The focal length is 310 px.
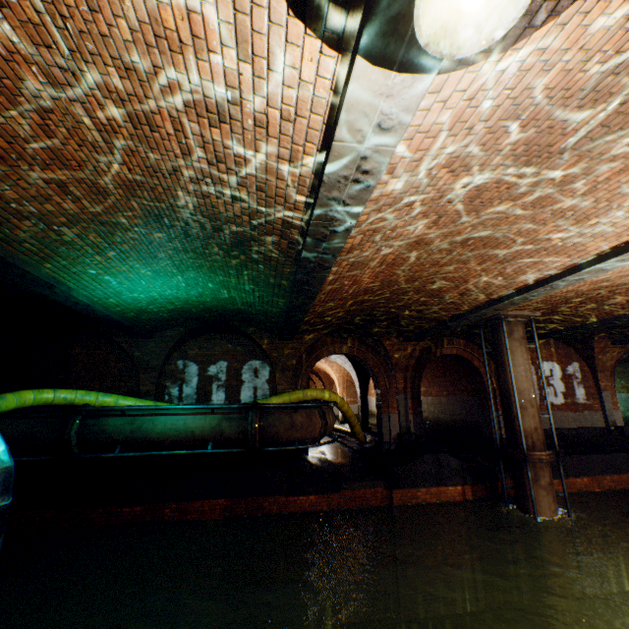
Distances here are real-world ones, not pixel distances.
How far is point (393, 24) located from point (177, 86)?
5.92ft

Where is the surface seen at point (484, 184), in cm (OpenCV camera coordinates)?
(213, -164, 396)

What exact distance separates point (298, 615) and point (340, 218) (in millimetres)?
11053

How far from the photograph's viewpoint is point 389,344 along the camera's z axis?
42.0ft

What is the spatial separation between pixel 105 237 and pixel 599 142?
6.63 meters

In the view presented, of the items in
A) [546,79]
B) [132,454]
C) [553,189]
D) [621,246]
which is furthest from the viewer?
[132,454]

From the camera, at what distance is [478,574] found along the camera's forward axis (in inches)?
393

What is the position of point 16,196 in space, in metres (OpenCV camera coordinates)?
(-3.66, -1.45, 3.86)

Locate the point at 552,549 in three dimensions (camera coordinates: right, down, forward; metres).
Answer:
(6.55, 6.47, 8.64)

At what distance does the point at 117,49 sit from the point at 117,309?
7.07 meters

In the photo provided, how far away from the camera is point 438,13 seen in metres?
1.45

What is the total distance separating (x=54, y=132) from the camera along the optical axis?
3115 mm

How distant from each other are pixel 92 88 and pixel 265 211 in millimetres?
2009

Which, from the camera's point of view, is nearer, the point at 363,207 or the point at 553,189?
the point at 363,207

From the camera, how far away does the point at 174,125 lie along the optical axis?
3.02 m

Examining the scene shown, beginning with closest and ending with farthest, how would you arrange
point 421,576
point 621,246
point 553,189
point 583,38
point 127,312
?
point 583,38 → point 553,189 → point 621,246 → point 127,312 → point 421,576

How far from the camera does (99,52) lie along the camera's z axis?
7.90 ft

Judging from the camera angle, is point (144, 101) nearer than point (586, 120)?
Yes

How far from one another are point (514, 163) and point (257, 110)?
9.66 ft

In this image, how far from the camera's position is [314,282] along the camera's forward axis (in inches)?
235

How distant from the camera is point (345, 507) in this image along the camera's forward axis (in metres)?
9.86

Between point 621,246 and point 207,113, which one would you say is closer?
point 207,113

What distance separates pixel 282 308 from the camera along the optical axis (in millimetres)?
8234
